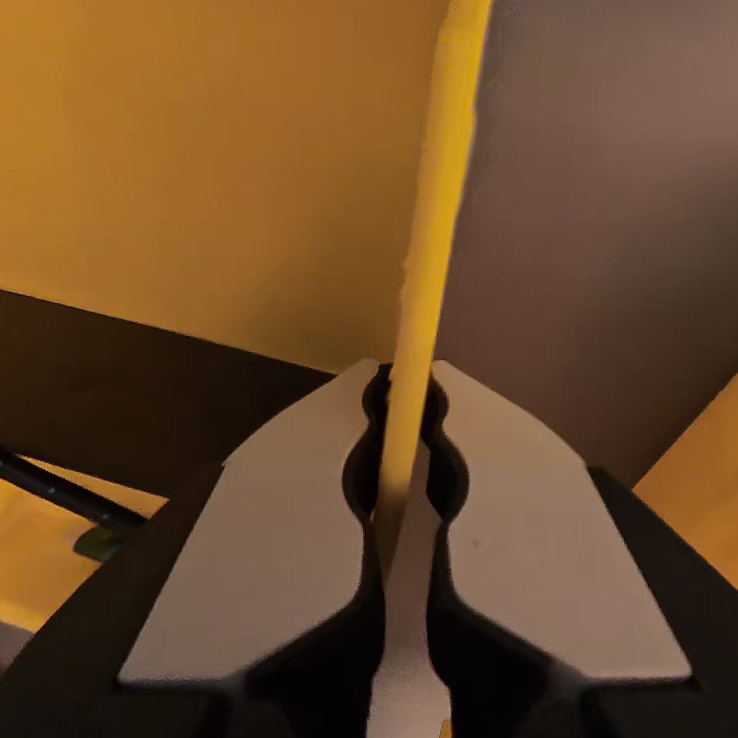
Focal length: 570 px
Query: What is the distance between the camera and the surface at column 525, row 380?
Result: roughly 21.1 centimetres
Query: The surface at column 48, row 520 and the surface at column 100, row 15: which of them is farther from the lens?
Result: the surface at column 48, row 520
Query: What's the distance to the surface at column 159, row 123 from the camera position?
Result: roughly 18.3 centimetres
